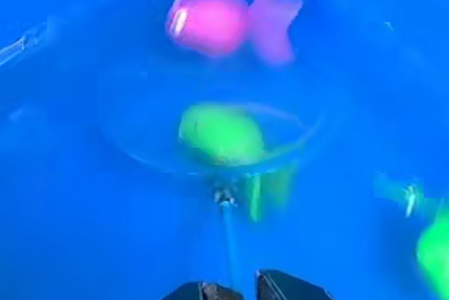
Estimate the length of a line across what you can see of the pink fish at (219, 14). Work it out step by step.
Actual size ≈ 3.5 cm
Edge pixels: (170, 8), (288, 23)
Apparent size = √((288 − 170)² + (23 − 8)²) = 119 px
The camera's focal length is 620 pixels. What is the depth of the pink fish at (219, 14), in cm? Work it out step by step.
Distance from the camera = focal length × actual size ÷ apparent size = 620 × 3.5 ÷ 119 = 18.2 cm
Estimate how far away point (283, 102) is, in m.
0.174
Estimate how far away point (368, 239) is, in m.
0.156
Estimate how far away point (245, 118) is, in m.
0.171
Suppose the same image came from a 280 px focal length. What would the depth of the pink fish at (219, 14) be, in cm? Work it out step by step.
Distance from the camera = focal length × actual size ÷ apparent size = 280 × 3.5 ÷ 119 = 8.2 cm
